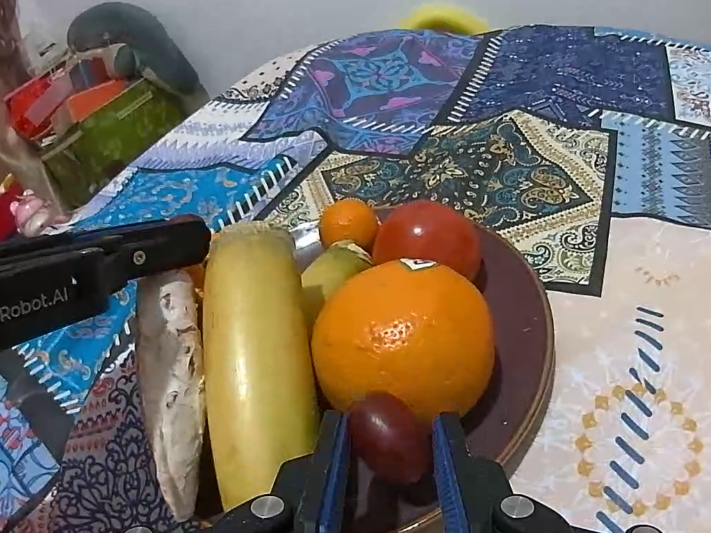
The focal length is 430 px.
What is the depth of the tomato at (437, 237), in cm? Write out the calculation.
True span ≈ 4.5 cm
Endpoints: (380, 228), (479, 245)
Span in pixels = √((479 − 380)² + (245 − 228)²) = 100 px
Distance from the camera = focal length × true span ÷ span in pixels = 430 × 4.5 ÷ 100 = 19.4 cm
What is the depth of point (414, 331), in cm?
13.0
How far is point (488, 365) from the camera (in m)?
0.141
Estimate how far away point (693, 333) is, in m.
0.157
